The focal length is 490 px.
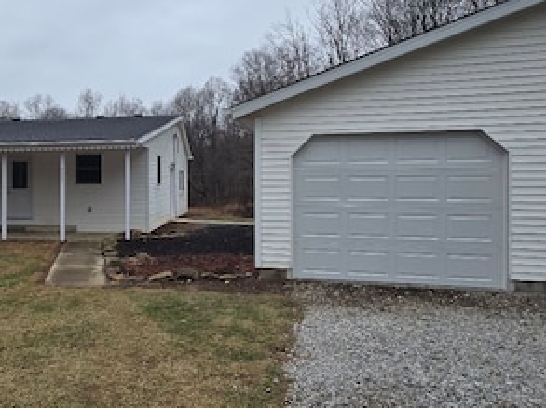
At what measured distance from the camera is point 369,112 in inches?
315

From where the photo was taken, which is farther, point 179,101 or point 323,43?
point 179,101

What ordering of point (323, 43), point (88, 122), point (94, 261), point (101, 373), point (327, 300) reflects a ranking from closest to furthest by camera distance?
point (101, 373), point (327, 300), point (94, 261), point (88, 122), point (323, 43)

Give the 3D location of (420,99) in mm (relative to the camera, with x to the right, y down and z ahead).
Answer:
(2039, -1574, 7887)

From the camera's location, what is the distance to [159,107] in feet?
119

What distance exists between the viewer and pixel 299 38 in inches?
1028

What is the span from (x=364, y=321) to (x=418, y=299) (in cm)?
148

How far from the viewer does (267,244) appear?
27.5 feet

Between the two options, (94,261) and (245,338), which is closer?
(245,338)

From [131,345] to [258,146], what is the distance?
4313 mm

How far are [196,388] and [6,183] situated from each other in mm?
10123

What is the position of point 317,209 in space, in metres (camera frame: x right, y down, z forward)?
(0.60, 0.06, 8.27)

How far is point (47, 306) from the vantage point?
20.4ft

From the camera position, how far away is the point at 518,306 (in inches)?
290

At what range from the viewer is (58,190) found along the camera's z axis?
43.6 feet

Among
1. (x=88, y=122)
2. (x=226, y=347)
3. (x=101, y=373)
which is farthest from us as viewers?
(x=88, y=122)

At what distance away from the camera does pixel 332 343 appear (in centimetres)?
551

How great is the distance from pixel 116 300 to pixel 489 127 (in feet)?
19.1

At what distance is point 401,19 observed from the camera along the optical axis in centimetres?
2289

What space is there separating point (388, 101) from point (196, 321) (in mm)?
4420

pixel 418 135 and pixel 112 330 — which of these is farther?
pixel 418 135

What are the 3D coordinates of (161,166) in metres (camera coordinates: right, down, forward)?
(-3.72, -1.24, 15.52)

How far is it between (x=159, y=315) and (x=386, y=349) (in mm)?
2627
